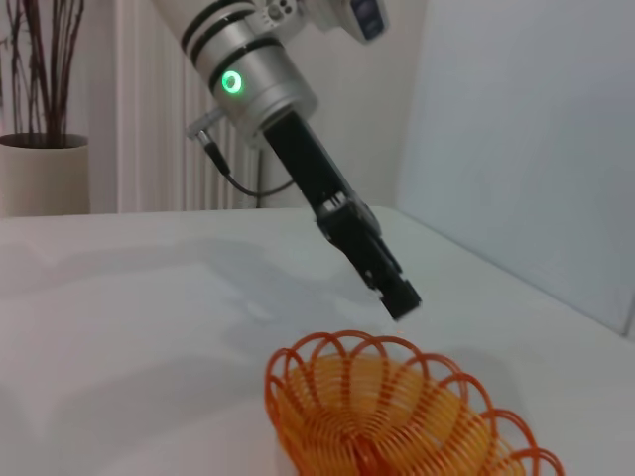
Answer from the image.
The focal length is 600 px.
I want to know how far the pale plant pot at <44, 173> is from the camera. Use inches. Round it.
It's about 72 in away.
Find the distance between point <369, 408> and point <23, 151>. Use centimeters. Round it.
Roughly 173 cm in a straight line.
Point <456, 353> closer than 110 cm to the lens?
Yep
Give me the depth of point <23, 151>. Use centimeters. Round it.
Point <23, 151> sits about 179 cm away.
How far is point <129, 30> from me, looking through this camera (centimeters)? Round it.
159 cm, roughly.
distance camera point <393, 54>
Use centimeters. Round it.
Depth: 116 cm.
